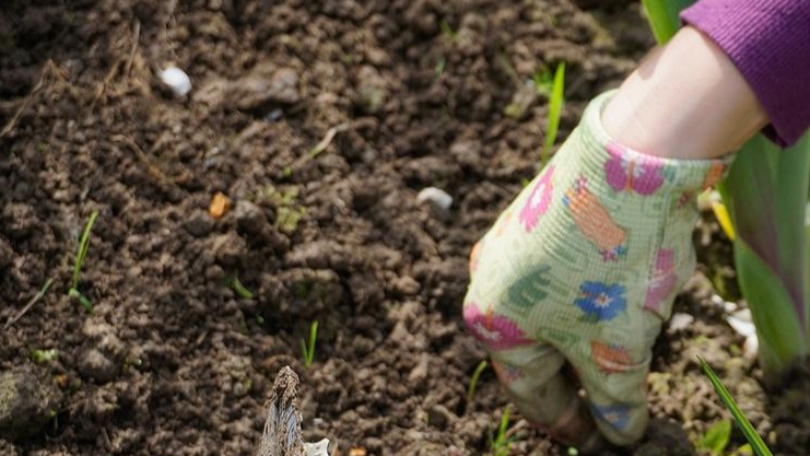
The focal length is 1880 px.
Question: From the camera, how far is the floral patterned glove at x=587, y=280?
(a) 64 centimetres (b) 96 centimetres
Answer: (a)

